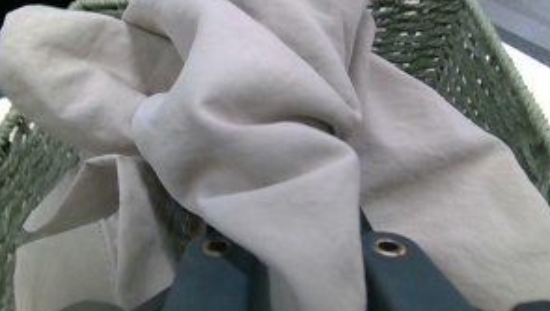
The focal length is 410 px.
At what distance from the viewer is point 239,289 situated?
0.215 feet

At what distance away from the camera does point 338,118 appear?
88mm

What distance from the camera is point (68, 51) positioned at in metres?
0.127

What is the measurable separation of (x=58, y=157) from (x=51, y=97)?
0.140 metres

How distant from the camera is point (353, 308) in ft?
0.227

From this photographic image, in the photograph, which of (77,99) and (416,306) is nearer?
(416,306)

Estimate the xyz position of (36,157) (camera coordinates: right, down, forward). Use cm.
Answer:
(-13.4, 0.1, 21.7)

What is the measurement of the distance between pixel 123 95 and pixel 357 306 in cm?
9.3

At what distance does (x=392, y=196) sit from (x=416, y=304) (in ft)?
0.207

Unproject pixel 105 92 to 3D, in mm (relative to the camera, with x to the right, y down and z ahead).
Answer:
(-53, -20, 123)

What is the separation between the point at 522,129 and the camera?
199 millimetres

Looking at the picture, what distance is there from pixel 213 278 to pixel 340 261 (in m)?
0.022

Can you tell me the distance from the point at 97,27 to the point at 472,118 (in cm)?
21.2

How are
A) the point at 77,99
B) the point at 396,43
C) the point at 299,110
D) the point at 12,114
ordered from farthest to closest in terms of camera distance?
the point at 396,43 → the point at 12,114 → the point at 77,99 → the point at 299,110

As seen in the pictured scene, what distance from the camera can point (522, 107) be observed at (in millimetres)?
200

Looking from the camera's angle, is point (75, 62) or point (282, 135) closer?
point (282, 135)

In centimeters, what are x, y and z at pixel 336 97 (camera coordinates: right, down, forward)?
(1.3, -1.2, 8.8)

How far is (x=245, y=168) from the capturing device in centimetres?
8.0

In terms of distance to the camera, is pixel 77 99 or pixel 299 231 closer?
pixel 299 231

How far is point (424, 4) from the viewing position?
10.38 inches

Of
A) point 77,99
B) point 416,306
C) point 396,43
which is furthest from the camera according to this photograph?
point 396,43

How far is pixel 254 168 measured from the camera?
79mm

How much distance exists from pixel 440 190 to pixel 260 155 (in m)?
0.068
